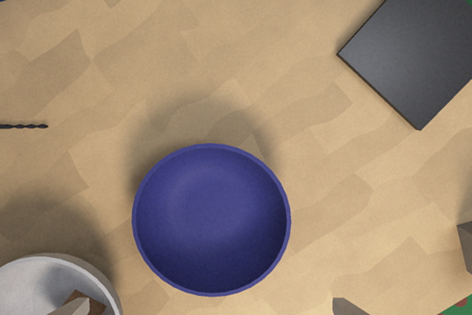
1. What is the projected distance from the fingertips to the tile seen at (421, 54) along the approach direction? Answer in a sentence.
Along where the gripper points, the separation between its tips and the tile seen at (421, 54) is 12.9 centimeters.
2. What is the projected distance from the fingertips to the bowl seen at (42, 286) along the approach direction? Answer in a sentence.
Along where the gripper points, the separation between its tips and the bowl seen at (42, 286) is 14.1 centimeters.
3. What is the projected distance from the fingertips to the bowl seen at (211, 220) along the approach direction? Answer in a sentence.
Along where the gripper points, the separation between its tips and the bowl seen at (211, 220) is 13.8 centimeters.
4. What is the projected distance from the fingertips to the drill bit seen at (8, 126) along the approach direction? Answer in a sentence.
Along where the gripper points, the separation between its tips and the drill bit seen at (8, 126) is 13.9 centimeters.
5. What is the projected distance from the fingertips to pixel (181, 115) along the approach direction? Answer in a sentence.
Along where the gripper points, the separation between its tips and pixel (181, 115) is 14.0 centimeters.
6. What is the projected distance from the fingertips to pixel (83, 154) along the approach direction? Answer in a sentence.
Along where the gripper points, the separation between its tips and pixel (83, 154) is 14.1 centimeters.
